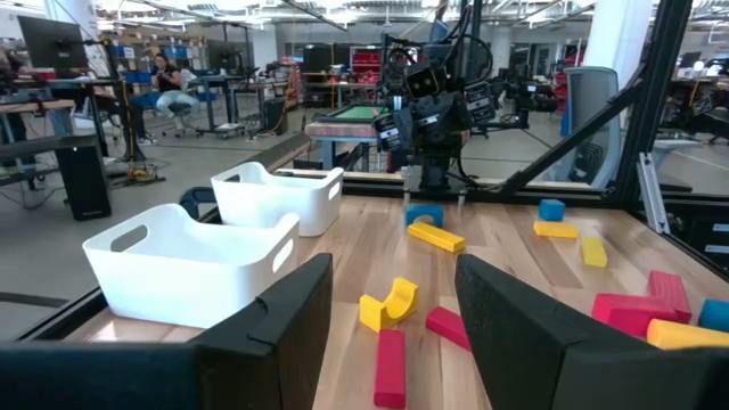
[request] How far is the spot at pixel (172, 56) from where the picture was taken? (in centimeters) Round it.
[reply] ~444 cm
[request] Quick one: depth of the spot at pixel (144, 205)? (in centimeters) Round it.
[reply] ~303 cm
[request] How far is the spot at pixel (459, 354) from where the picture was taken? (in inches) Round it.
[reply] ~13 in
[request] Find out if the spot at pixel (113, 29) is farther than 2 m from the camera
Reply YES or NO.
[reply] YES
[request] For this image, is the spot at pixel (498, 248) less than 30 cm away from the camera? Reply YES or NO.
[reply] NO
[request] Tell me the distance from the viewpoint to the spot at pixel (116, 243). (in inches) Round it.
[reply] ~16 in
